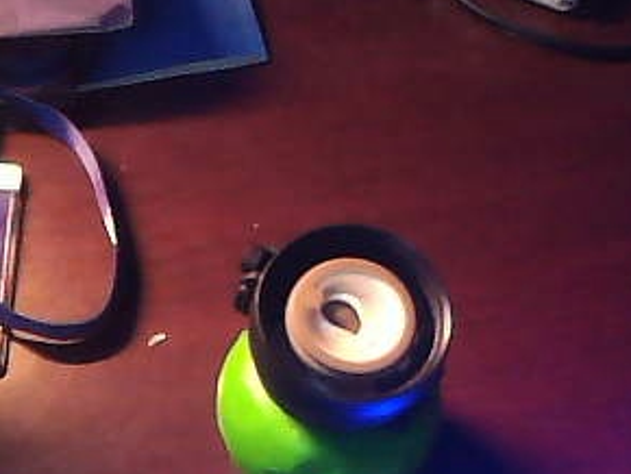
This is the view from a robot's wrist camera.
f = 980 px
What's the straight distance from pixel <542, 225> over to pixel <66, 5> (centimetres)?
24 cm.
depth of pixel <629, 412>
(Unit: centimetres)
41 cm.
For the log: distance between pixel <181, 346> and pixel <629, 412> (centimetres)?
19 cm.
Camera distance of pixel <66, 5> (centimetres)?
47 cm.
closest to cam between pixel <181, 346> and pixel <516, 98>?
Pixel <181, 346>.
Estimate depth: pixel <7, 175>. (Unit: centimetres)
47 cm.
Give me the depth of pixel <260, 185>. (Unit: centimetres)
47 cm.
